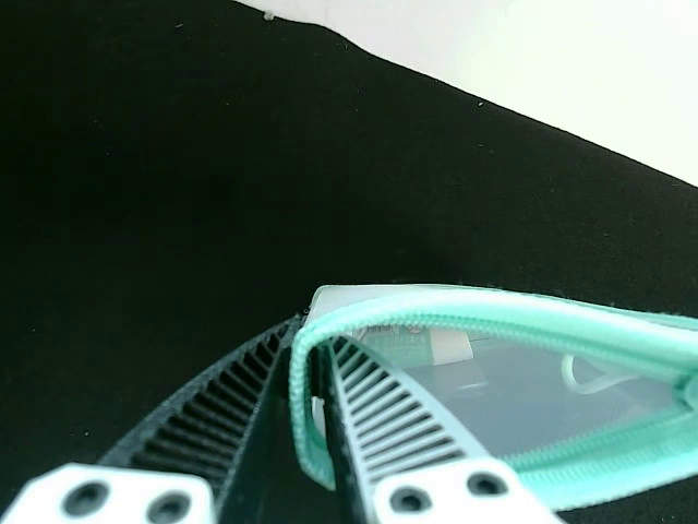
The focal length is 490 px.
Prompt: Let me know the depth of point <45, 257>. Give it in m. Leave out the unit.
Response: 0.256

Prompt: Straight-line distance, point <289, 88> to point <89, 214>? Give it in m. Leave out the unit.
Response: 0.135

Prompt: Using depth, how far is point <615, 106> from point <45, 257>? Give it in m. Leave out the unit.
Response: 0.364

Prompt: Give me the depth of point <89, 214>. Give it in m. Leave out the unit.
Response: 0.265

Prompt: Quick one: point <16, 174> or point <615, 106>, which is farther out from the camera?
Response: point <615, 106>

Prompt: How much distance lies between point <16, 174> and point <642, 46>, point to point? Give it in m. Leave out the unit.
Response: 0.401

Prompt: Where along the depth axis is point <642, 46>, counting from the camera? Give it in m. Leave out the unit.
Response: 0.342

